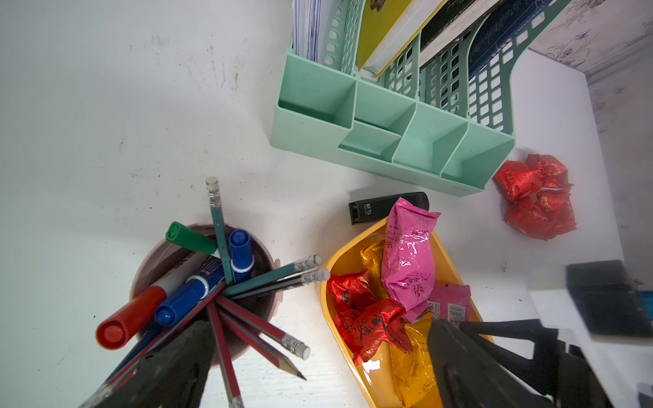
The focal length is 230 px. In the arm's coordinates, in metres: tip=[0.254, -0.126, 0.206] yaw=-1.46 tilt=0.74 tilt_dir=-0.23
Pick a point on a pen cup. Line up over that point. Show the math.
Pen cup: pixel (166, 254)
Going straight down, the gripper lands at: (275, 281)
Offset right in the image ≈ -0.092 m
Offset up in the image ≈ 0.029 m
Image right, in the arm's axes = (cos(yaw), sin(yaw)) = (cos(-1.46), sin(-1.46)) = (0.111, -0.994)
Image up, in the arm's axes = (-sin(yaw), cos(yaw)) = (0.994, 0.111)
Move = offset right × image right + offset up × image up = -0.092 × (0.111, -0.994) + 0.029 × (0.994, 0.111) = (0.019, 0.095) m
Target = tip + move = (0.254, -0.126) + (0.019, 0.095) = (0.273, -0.031) m
Distance to move = √(0.019² + 0.095²) = 0.097 m
Already lined up (within 0.02 m)? 0.097 ≥ 0.02, so no
